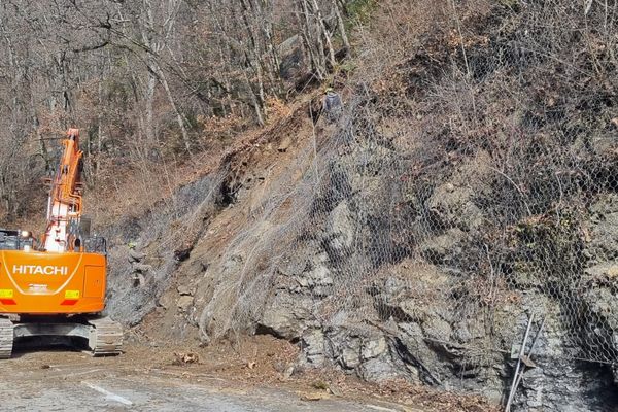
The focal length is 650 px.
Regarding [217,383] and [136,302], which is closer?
[217,383]

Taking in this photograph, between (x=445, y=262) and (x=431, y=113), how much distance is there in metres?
2.73

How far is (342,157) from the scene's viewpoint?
11.2 meters

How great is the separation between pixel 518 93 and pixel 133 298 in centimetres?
968

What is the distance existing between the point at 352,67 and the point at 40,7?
16.8 m

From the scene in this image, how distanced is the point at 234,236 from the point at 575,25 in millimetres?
7698

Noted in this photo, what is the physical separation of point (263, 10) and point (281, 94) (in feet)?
8.70

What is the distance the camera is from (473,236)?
8.47 meters

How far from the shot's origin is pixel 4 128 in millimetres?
29969

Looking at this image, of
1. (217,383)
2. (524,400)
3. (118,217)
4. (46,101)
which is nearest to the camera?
(524,400)

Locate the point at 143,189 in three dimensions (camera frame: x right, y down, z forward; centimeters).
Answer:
(-527, -54, 2058)

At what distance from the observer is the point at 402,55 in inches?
465

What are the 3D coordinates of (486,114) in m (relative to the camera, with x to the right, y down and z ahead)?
(2.54, -1.30, 9.23)

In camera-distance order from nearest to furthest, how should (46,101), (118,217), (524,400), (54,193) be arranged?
(524,400) < (54,193) < (118,217) < (46,101)

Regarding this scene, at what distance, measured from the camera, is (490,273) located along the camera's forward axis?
8.02 metres

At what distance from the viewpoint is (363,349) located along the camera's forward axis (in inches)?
346

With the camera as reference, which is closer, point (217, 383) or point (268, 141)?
point (217, 383)

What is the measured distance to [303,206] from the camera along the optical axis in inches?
454

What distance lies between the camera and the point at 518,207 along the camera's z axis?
8203mm

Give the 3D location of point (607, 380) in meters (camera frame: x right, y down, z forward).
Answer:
(3.13, 1.83, 6.78)

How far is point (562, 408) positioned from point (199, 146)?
668 inches

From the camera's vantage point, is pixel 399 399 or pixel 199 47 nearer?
pixel 399 399

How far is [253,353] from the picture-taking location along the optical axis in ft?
33.5
